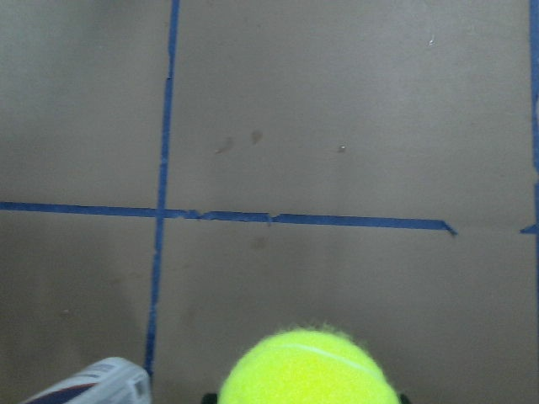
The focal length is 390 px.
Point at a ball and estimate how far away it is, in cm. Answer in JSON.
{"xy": [296, 366], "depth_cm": 14.0}
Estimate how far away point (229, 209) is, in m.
0.435
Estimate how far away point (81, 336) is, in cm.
44.8
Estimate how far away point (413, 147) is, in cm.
40.8
